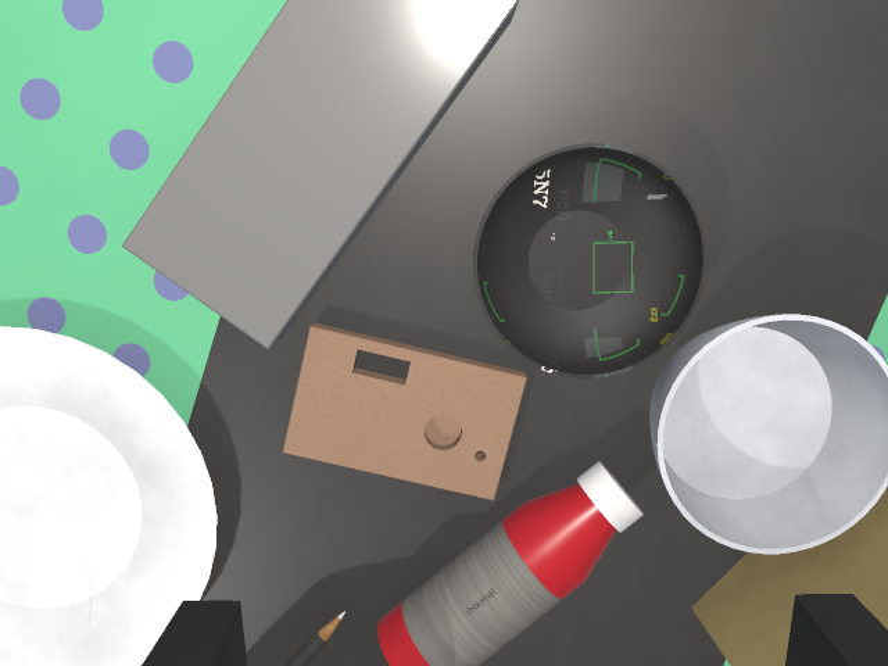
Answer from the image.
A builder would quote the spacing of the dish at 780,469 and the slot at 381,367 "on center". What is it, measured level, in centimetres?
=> 16.9
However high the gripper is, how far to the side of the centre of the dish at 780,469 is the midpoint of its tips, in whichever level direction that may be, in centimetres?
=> 13.4
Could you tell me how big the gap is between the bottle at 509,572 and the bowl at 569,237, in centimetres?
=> 4.1
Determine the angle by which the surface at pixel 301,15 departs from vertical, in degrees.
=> 90
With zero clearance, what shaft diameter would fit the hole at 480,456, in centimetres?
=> 0.5
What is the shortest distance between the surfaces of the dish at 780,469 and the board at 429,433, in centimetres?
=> 5.7
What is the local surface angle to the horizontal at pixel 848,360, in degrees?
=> 77
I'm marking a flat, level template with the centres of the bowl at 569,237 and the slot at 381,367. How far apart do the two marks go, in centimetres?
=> 10.1
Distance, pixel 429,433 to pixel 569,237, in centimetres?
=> 11.1
